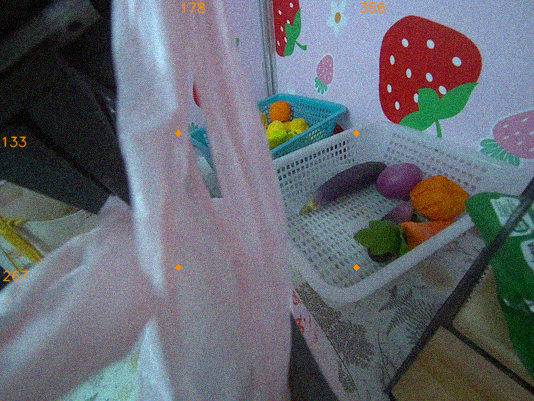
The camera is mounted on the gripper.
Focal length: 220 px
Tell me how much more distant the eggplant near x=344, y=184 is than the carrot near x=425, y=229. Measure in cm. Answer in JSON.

{"value_cm": 13}

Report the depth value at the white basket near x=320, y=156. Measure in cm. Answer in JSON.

{"value_cm": 46}

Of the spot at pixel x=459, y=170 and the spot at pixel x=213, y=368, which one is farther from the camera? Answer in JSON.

{"value": "spot at pixel x=459, y=170"}

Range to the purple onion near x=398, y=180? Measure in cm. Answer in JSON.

{"value_cm": 41}

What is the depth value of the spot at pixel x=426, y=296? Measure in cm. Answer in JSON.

{"value_cm": 32}

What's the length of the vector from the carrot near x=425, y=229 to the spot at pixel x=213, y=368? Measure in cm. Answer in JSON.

{"value_cm": 35}

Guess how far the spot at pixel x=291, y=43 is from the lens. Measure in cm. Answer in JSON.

{"value_cm": 66}

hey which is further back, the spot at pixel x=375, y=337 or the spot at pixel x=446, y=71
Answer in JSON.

{"value": "spot at pixel x=446, y=71"}

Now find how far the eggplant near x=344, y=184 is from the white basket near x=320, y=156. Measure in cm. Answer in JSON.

{"value_cm": 7}

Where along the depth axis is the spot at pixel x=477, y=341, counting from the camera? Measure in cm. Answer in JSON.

{"value_cm": 14}

